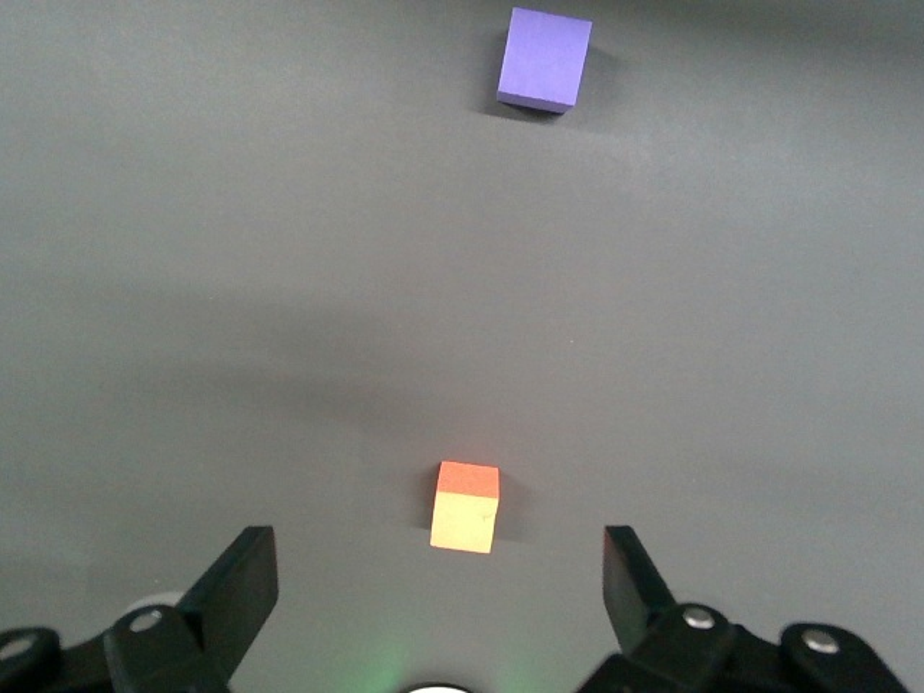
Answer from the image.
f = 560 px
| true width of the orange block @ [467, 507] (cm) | 6 |
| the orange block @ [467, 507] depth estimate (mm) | 535 |
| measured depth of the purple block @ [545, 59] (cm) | 42 |
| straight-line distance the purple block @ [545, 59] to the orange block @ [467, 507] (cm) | 39 |
